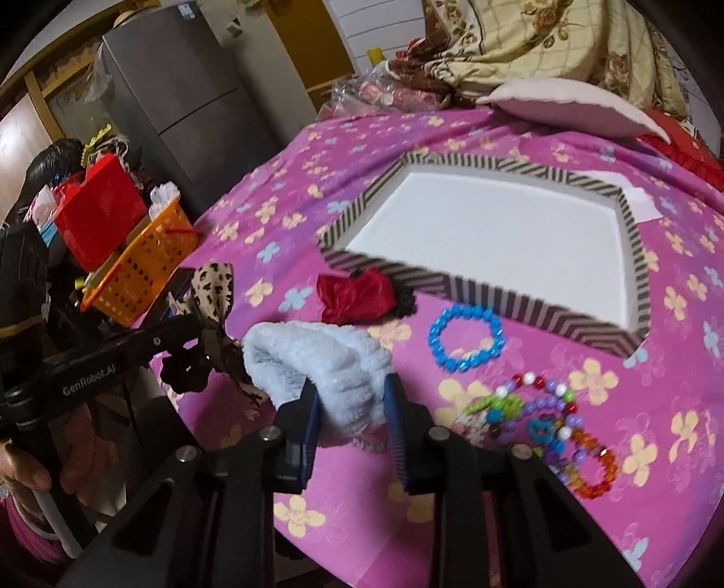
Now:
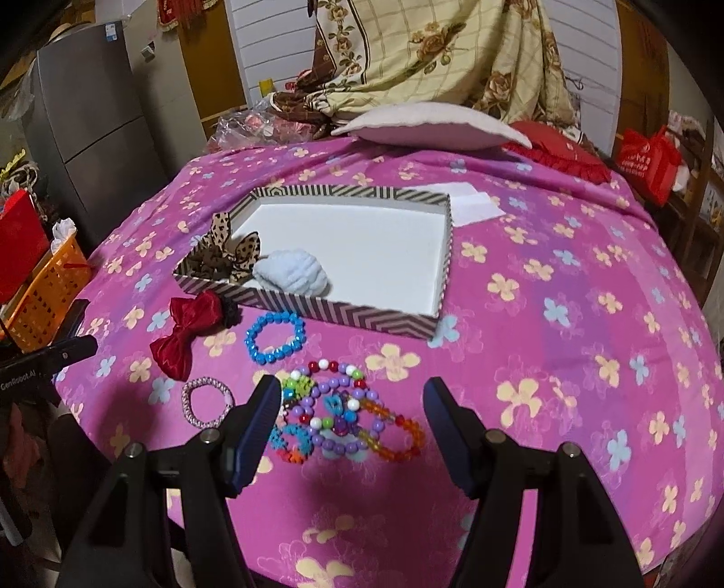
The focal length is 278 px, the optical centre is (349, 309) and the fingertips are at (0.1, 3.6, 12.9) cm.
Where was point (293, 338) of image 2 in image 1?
[489, 341]
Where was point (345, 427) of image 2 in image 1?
[553, 459]
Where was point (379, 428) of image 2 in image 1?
[582, 460]
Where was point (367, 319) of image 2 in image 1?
[578, 328]
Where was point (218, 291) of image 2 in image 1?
[386, 271]
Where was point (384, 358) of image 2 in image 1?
[587, 376]
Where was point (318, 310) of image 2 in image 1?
[523, 311]
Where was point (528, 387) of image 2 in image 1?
[691, 420]
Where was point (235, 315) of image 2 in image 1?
[411, 304]
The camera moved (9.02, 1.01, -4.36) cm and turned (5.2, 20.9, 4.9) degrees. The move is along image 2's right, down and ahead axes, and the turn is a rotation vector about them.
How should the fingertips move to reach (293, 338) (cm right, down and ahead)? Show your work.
Match in image 1: (489, 341)
Lens distortion: too large to triangulate
Depth ≈ 26.9 cm
Right of the camera = (x - centre x) · depth / focal length = (293 - 349) · 26.9 / 278 = -5.4 cm
Down from the camera = (y - centre y) · depth / focal length = (338 - 309) · 26.9 / 278 = 2.8 cm
Offset = (right, down, depth) - fingertips = (-5.4, 2.8, 26.9) - (0.1, 3.6, 12.9) = (-5.5, -0.8, 14.0) cm
Between the fingers? no
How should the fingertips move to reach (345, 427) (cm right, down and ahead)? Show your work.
Match in image 1: (553, 459)
Lens distortion: too large to triangulate
Depth ≈ 19.6 cm
Right of the camera ≈ -0.3 cm
Down from the camera ≈ 8.9 cm
Offset = (right, down, depth) - fingertips = (-0.3, 8.9, 19.6) - (0.1, 3.6, 12.9) = (-0.4, 5.3, 6.7) cm
Between the fingers? no
